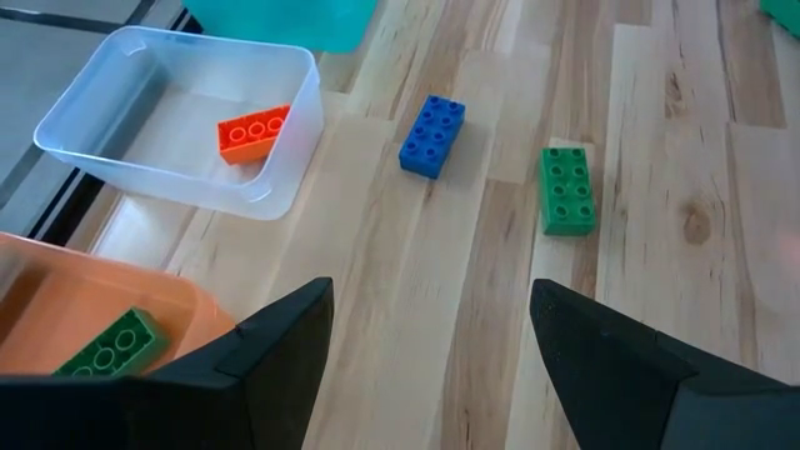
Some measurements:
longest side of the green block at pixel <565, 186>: 0.064 meters
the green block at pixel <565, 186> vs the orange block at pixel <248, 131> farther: the orange block
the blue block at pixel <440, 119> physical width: 0.033 meters
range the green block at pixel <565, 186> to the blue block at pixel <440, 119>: 0.107 meters
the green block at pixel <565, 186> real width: 0.033 meters
